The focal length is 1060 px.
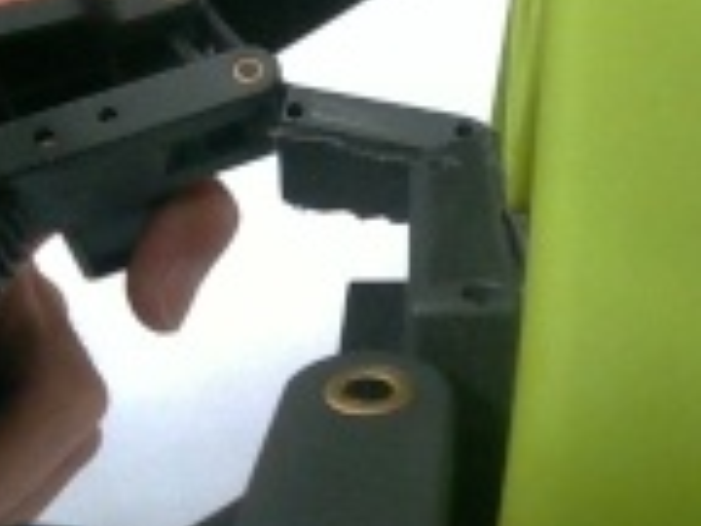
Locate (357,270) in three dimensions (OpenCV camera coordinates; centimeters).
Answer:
(0.3, 0.2, 41.3)

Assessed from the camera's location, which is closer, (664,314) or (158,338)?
(664,314)

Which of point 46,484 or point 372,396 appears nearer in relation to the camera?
point 372,396

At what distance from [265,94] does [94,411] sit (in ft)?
0.290

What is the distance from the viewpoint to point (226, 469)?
0.367 m

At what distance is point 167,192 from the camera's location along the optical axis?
0.601 feet

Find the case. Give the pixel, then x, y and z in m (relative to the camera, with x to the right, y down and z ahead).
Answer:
(654, 192), at (0.020, -0.005, 0.067)

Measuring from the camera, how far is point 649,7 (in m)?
0.072

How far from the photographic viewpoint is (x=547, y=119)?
7.2 centimetres

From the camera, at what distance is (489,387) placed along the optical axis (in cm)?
7.9

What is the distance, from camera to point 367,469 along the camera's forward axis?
0.067 metres

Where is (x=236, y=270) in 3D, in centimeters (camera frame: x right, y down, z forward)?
(-4.6, 0.2, 43.7)

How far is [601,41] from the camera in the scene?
0.234 ft

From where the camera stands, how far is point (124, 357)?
0.424 meters

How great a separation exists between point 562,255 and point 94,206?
0.124m

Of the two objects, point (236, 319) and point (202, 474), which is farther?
point (236, 319)

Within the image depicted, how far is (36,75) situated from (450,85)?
1.052 feet

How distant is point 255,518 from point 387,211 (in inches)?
4.57
